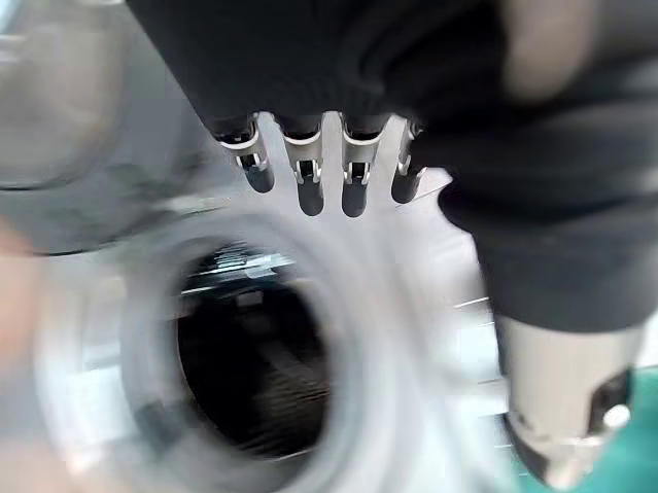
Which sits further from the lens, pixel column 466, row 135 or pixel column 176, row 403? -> pixel column 176, row 403
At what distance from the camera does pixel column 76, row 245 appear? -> about 0.375 m
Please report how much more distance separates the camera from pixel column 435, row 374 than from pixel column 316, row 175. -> about 0.117 m
